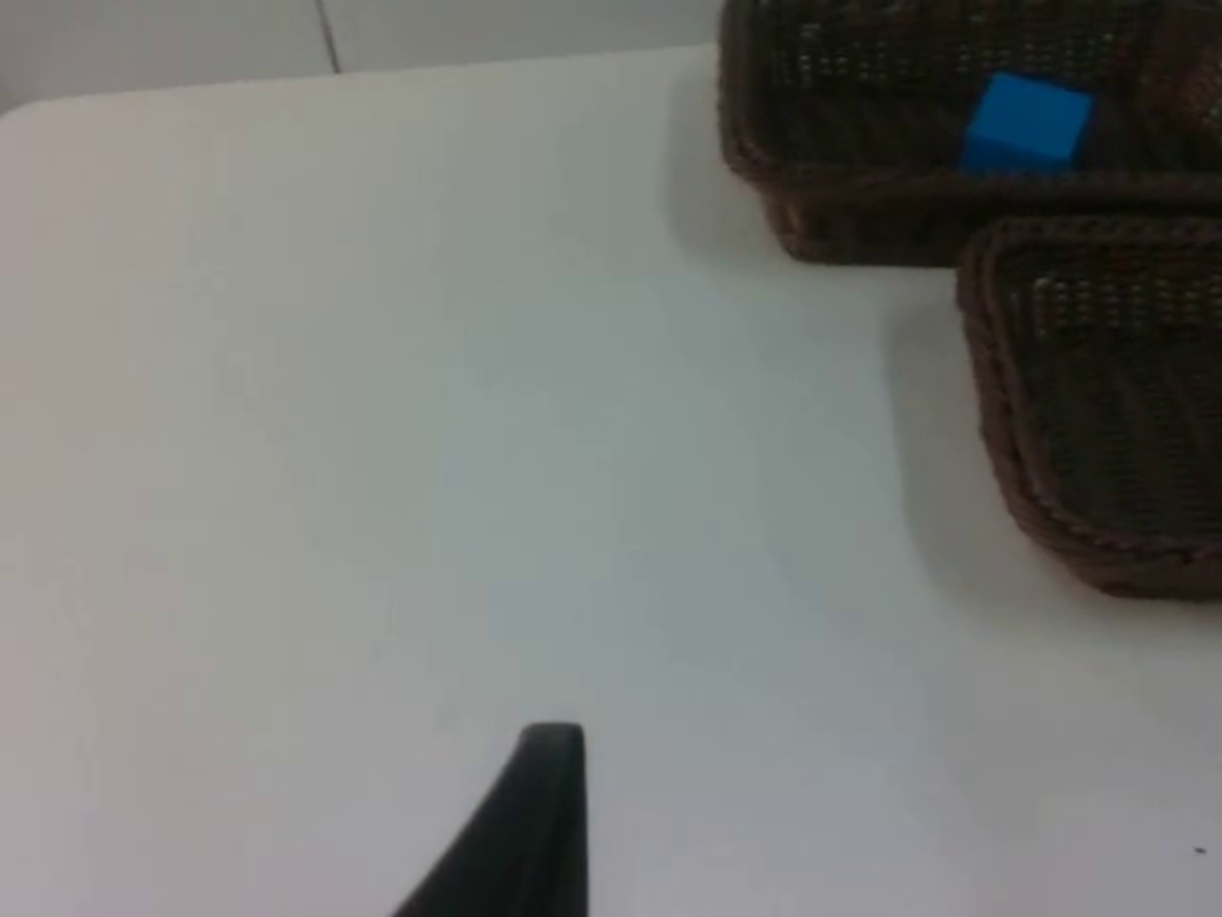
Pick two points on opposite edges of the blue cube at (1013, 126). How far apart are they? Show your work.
Physical size ≈ 5.2 cm
Opposite edges: (971, 120), (1082, 138)
Size in pixels = √((1082 - 971)² + (138 - 120)²) = 112 px
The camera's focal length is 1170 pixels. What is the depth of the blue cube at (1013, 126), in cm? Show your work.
Depth = focal length × physical size / size in pixels = 1170 × 5.2 / 112 = 54.3 cm
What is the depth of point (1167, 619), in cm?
46.1
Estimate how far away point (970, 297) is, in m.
0.49
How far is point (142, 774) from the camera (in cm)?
42.8
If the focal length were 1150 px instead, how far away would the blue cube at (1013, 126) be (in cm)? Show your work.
Depth = focal length × physical size / size in pixels = 1150 × 5.2 / 112 = 53.4 cm
